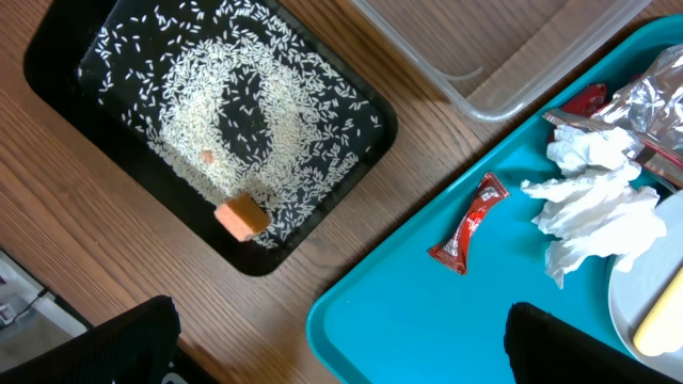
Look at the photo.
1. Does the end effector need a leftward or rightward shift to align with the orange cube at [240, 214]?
Left
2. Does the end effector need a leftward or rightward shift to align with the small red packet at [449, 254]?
Right
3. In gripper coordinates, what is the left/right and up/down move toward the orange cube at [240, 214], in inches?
Left by 3.3 inches / down by 2.8 inches
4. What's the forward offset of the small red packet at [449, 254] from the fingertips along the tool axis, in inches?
6.6 inches
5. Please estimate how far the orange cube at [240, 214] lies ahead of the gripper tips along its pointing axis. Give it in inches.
7.1 inches
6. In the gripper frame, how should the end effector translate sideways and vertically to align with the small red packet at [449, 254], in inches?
Right by 3.6 inches / down by 4.0 inches
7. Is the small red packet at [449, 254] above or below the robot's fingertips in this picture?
Above
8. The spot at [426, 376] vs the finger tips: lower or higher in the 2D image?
Lower
